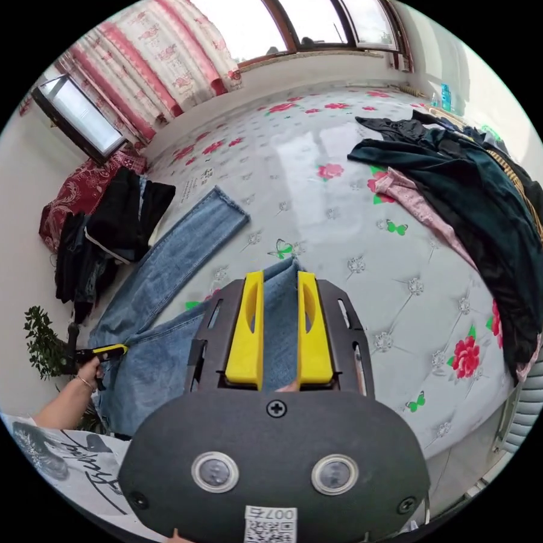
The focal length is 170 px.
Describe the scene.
A gripper with yellow jaws is at work in a bright room, over a large pale surface with a floral pattern. Blue jeans lie in front of it, with piles of mostly dark clothes to the left and right. Windows and a floral curtain are at the back, and a person's hand holds another yellow and black tool on the left.
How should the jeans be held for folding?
By the leg ends and waist, keeping the fabric flat.
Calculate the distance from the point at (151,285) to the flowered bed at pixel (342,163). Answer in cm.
64.7 centimetres
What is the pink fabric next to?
It is next to the dark clothes on the right side of the floral surface.
